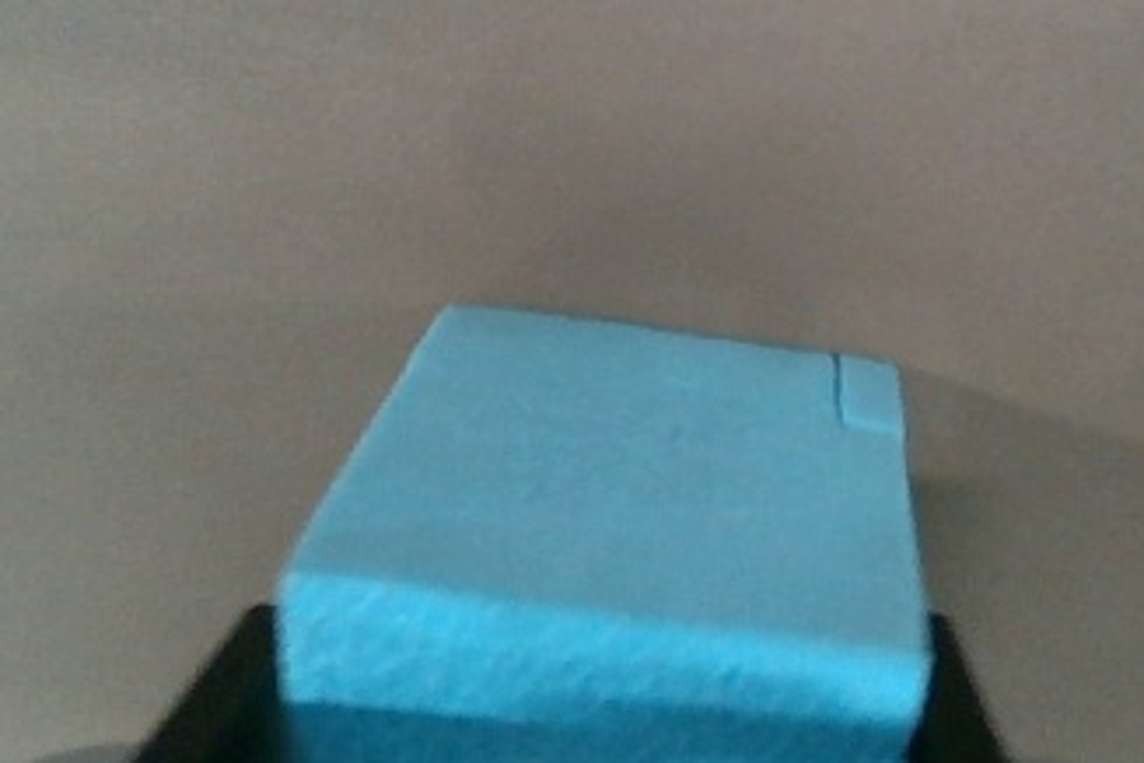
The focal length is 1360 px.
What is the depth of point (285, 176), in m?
0.17
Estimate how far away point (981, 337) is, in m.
0.17
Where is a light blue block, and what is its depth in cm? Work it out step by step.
Location: (606, 614)
Endpoints: (285, 666), (925, 666)
Size in the image = 925 − 285 = 640 px
Physical size ≈ 5.6 cm
Depth = focal length × physical size / size in the image = 1360 × 5.6 / 640 = 11.9 cm
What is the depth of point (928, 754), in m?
0.13
